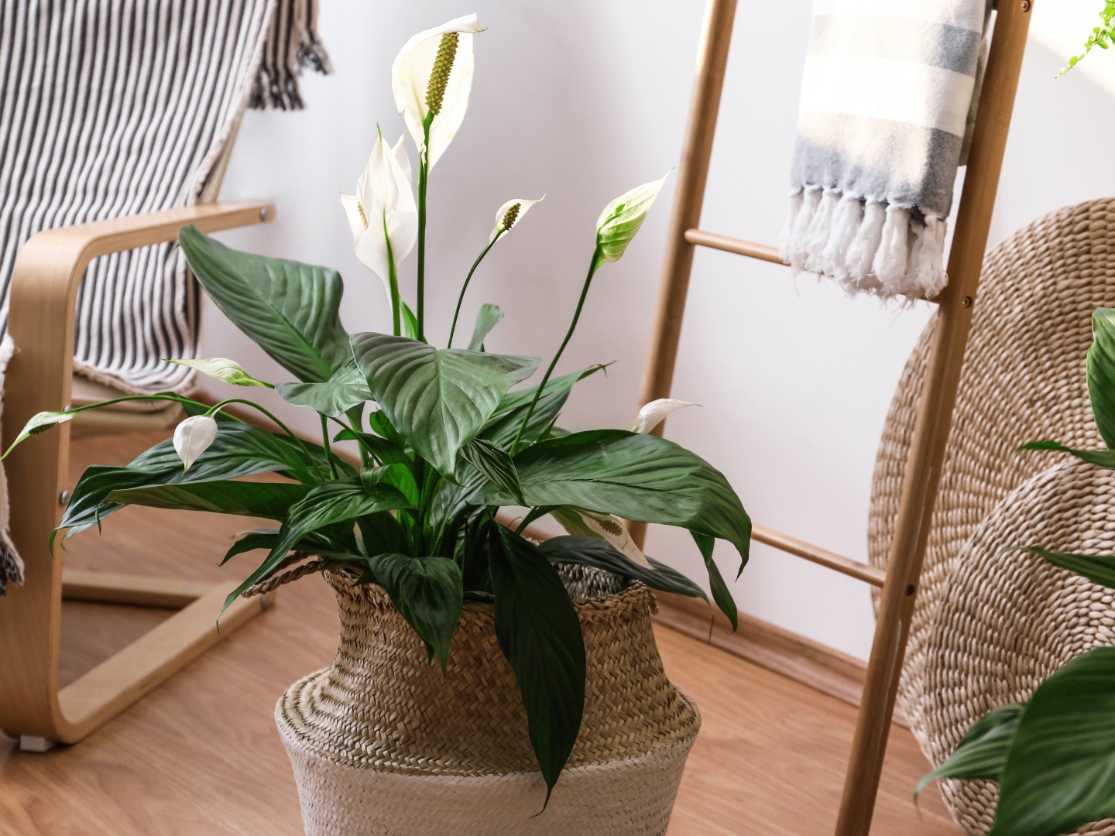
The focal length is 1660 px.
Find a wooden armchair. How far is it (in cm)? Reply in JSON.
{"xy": [43, 512], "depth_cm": 173.3}
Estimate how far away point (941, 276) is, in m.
1.649
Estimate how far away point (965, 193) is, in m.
1.671
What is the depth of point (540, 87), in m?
2.327
